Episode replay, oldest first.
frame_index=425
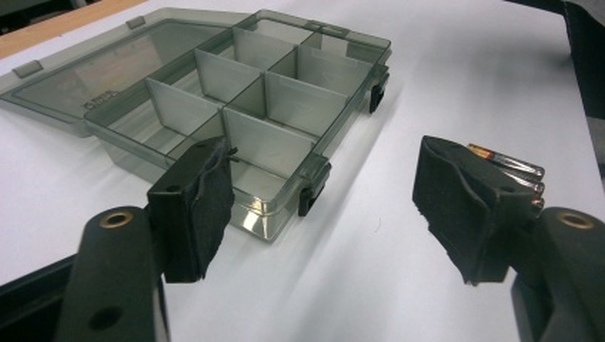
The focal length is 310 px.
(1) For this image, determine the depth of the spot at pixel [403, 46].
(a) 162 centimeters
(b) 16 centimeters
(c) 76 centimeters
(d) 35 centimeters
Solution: (d)
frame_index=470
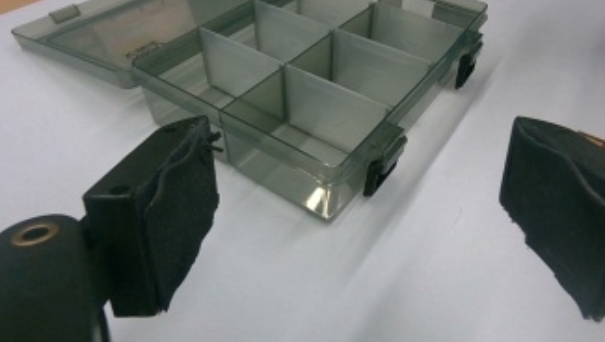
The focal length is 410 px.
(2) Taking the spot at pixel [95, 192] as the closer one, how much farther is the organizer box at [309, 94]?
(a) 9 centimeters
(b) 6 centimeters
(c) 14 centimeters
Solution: (c)
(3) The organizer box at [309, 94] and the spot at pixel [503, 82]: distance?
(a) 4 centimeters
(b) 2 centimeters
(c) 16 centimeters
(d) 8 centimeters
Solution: (c)
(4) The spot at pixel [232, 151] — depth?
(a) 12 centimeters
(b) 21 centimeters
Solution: (b)
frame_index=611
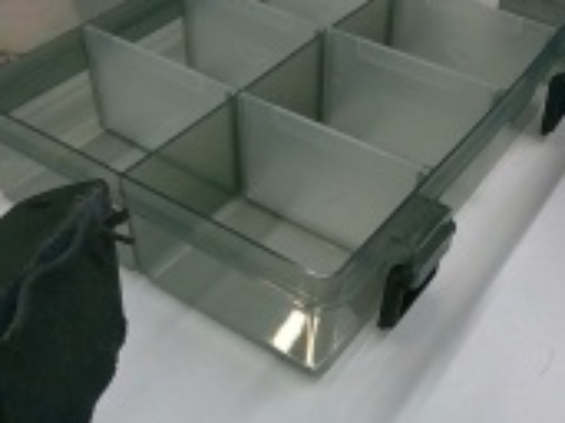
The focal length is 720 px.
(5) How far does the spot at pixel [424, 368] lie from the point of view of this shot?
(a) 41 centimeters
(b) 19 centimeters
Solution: (b)
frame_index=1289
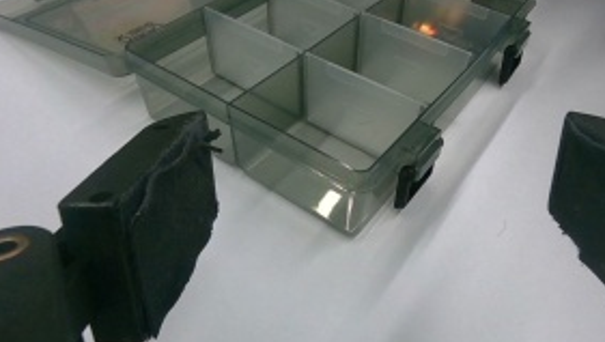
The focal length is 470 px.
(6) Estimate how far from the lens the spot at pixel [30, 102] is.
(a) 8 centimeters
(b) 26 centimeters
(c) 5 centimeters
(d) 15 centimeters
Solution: (b)
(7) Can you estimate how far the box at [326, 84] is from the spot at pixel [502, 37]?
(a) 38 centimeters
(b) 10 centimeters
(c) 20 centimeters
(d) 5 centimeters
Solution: (b)
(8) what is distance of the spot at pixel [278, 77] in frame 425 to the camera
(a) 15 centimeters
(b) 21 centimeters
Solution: (b)
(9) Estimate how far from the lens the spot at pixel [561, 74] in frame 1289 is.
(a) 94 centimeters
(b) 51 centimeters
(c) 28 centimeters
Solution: (c)
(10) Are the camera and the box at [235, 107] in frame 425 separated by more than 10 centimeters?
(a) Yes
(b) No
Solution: (a)
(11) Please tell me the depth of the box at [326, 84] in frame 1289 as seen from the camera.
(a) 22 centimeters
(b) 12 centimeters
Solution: (a)
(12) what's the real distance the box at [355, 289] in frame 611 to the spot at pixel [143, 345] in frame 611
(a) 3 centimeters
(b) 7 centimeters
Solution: (b)
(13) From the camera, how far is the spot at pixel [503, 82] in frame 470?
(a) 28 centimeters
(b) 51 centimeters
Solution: (a)
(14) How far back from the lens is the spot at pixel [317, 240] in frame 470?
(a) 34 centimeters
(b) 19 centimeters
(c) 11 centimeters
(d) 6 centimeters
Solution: (b)
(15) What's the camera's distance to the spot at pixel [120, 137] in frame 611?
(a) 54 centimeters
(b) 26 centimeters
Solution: (b)
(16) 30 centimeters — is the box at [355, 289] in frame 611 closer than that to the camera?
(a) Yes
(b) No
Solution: (a)
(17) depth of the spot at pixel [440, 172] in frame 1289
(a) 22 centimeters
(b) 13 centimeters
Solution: (a)
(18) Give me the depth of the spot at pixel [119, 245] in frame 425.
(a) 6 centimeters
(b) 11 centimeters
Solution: (a)
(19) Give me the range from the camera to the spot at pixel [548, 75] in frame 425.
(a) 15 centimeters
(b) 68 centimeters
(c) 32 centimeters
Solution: (c)
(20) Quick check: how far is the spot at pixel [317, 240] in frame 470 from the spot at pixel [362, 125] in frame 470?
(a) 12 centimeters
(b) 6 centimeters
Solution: (b)
